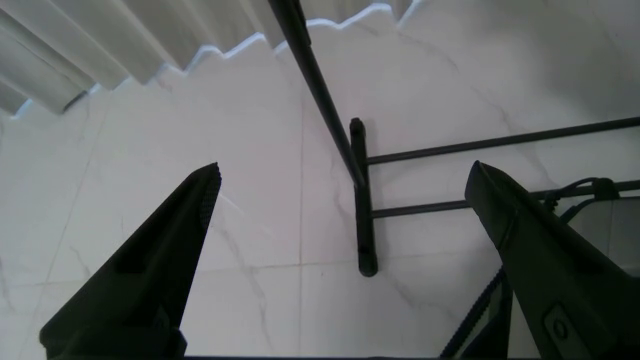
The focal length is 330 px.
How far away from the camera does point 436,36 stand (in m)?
0.94

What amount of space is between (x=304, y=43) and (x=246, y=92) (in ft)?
2.33

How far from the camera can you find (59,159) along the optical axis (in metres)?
1.16

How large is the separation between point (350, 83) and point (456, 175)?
0.41 metres

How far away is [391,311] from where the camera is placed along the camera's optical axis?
2.198ft

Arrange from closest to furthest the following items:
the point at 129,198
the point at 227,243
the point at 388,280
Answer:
the point at 388,280 < the point at 227,243 < the point at 129,198

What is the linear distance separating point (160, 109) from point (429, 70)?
89.0 centimetres

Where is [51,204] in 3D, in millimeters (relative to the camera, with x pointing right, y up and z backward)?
(-897, -76, -1080)

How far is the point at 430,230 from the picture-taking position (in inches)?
28.15

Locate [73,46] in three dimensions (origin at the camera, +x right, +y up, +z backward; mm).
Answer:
(-822, 455, -1077)

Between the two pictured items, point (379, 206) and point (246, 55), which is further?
point (246, 55)

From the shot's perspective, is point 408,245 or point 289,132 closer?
point 408,245

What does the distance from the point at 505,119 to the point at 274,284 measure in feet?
2.22

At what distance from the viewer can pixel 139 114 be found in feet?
3.77

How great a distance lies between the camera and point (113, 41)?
105.4cm

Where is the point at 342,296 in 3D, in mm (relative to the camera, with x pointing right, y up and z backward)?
(53, -250, -709)

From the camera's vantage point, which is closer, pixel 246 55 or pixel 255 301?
pixel 255 301

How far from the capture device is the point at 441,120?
82.3cm

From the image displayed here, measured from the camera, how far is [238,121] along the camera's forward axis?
3.310 feet

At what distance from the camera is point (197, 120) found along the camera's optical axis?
3.477 feet

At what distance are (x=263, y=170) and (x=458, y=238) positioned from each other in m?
0.52

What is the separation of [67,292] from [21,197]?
0.48m

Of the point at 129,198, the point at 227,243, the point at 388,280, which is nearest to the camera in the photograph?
the point at 388,280
